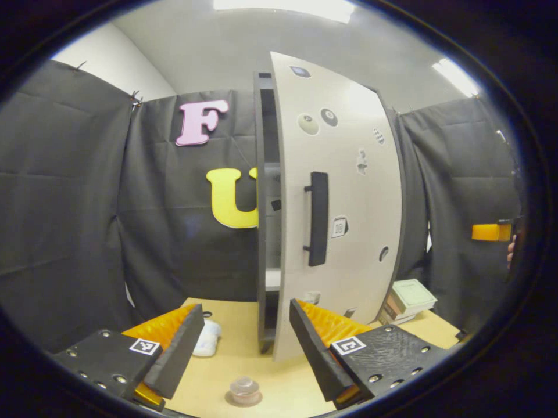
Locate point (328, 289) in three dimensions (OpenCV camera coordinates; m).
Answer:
(0.106, 0.182, 0.334)

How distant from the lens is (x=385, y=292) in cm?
42.8

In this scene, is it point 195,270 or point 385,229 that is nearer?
point 385,229

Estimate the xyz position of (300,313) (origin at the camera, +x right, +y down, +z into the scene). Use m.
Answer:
(0.019, 0.087, 0.117)

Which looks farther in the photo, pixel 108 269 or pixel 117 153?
pixel 117 153

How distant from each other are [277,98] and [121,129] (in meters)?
1.041

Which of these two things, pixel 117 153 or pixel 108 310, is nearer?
pixel 108 310

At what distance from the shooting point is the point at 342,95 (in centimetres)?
33.5

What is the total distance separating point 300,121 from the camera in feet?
0.950

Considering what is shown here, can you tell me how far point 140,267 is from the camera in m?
0.729

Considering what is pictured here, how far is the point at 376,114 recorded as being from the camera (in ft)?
1.245

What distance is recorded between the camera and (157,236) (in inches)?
30.13

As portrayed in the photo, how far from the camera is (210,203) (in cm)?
82.9

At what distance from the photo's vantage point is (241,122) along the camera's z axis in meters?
0.900

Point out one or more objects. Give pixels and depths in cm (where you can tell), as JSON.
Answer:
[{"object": "wooden table", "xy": [247, 325], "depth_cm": 64.1}, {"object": "bottle", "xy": [245, 390]}, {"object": "cabinet", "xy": [335, 203], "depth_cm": 32.1}]

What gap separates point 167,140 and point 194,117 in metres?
0.210

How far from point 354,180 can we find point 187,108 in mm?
1008

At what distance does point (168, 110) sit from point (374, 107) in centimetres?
104.6
